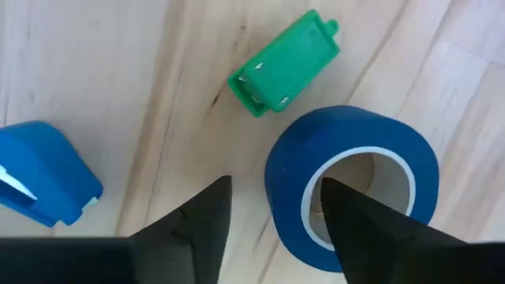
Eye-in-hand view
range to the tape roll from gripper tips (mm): 42
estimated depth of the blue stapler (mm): 84
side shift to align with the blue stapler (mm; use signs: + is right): -78
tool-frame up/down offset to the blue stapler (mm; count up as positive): +13
